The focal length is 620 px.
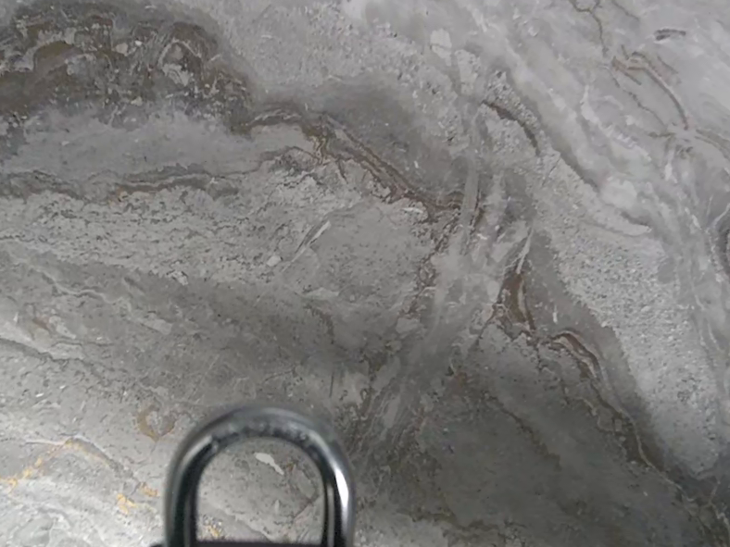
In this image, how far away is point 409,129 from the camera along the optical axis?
0.967 feet

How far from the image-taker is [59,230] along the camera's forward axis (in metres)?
0.220

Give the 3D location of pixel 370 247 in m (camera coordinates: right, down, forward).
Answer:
(0.000, -0.011, 0.282)

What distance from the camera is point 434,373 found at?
29.5cm

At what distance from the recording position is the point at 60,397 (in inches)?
8.57

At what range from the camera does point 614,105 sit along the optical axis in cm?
35.4

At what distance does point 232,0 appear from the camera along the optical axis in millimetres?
257

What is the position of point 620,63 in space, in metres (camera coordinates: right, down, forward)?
(0.131, -0.105, 0.358)

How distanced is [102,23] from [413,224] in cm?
15.5

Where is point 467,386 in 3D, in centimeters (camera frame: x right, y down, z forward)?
(4.5, 4.9, 30.3)

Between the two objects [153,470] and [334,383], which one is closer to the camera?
[153,470]

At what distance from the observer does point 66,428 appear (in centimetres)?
21.8

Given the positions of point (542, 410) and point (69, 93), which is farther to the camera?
point (542, 410)

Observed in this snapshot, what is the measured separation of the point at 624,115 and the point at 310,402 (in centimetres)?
22.4

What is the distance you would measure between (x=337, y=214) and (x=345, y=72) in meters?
0.060

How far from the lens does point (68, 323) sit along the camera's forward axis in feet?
0.722

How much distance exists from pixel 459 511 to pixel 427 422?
0.138 ft

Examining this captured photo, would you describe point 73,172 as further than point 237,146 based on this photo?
No

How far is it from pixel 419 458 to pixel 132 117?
0.186m

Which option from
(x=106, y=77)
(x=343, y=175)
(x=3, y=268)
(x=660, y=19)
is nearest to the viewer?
(x=3, y=268)

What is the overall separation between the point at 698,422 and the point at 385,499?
191 mm

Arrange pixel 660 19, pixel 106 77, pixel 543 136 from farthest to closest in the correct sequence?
pixel 660 19
pixel 543 136
pixel 106 77

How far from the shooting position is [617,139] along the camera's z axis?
1.160 feet
